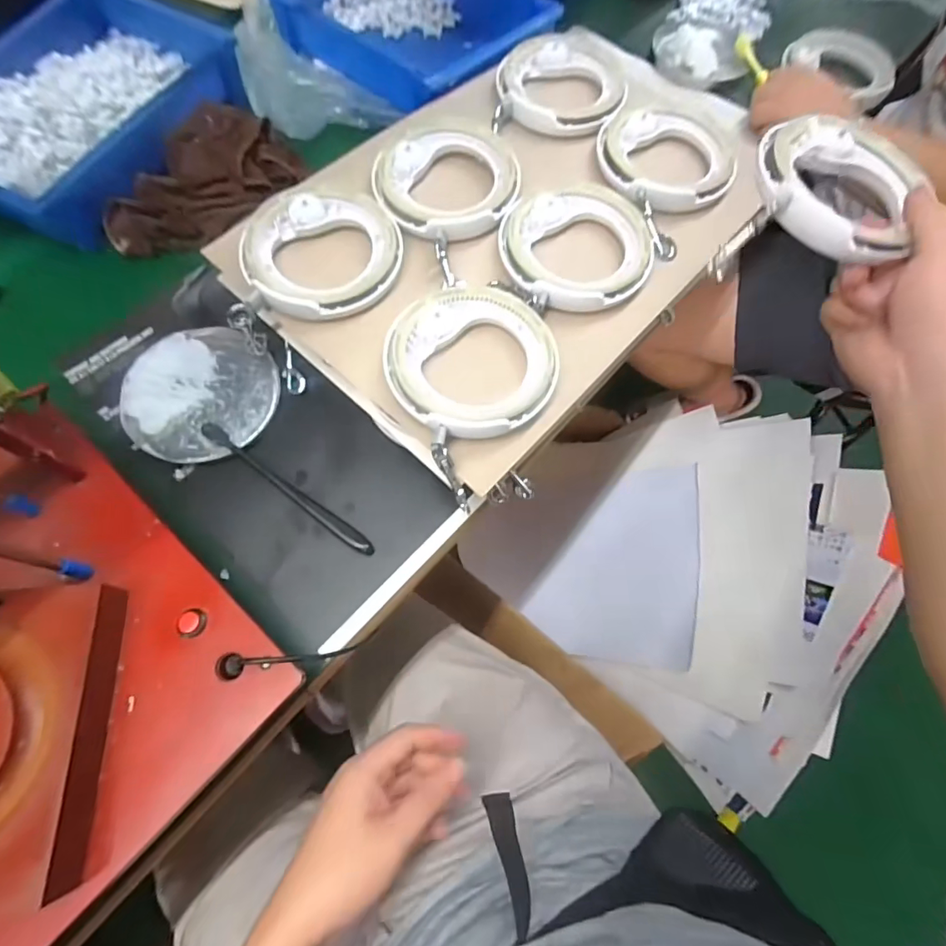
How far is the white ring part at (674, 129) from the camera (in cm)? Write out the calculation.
Edge pixels: (596, 158), (735, 158)
True size: about 13.6 cm
Size in the image = 735 - 596 = 139 px
Focal length: about 500 px
Depth = focal length * true size / size in the image = 500 * 13.6 / 139 = 48.9 cm
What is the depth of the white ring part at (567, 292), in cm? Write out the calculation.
Edge pixels: (498, 249), (654, 249)
True size: about 13.7 cm
Size in the image = 654 - 498 = 156 px
Depth = focal length * true size / size in the image = 500 * 13.7 / 156 = 43.9 cm
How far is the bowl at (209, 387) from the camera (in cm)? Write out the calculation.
Edge pixels: (119, 392), (281, 392)
True size: about 14.3 cm
Size in the image = 281 - 119 = 162 px
Depth = focal length * true size / size in the image = 500 * 14.3 / 162 = 44.1 cm
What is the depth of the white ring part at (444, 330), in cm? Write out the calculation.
Edge pixels: (382, 362), (560, 362)
True size: about 14.0 cm
Size in the image = 560 - 382 = 178 px
Depth = focal length * true size / size in the image = 500 * 14.0 / 178 = 39.3 cm
